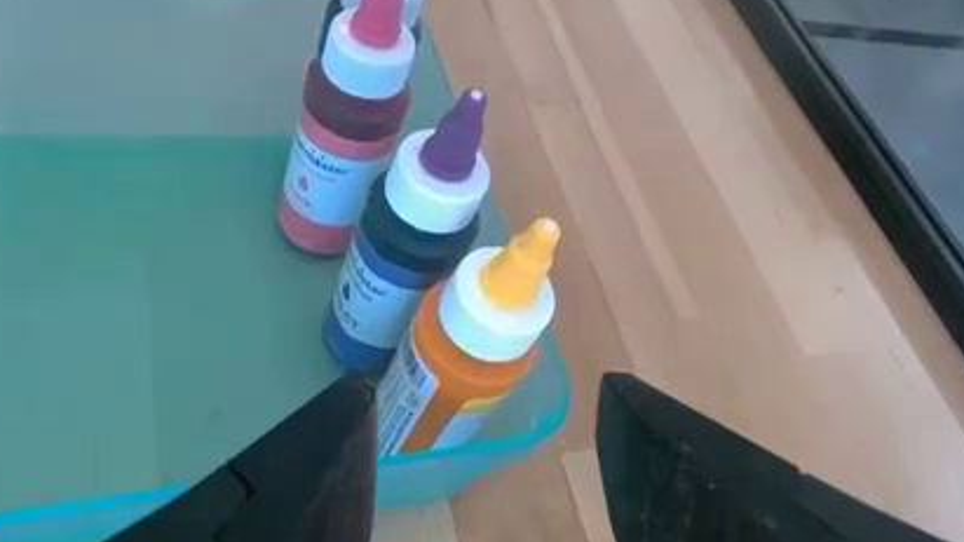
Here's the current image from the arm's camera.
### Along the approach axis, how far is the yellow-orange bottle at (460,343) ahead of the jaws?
It's 0.084 m.

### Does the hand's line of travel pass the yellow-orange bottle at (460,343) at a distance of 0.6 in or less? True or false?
false

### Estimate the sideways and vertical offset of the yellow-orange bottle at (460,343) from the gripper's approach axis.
It's 0.002 m right and 0.026 m down.

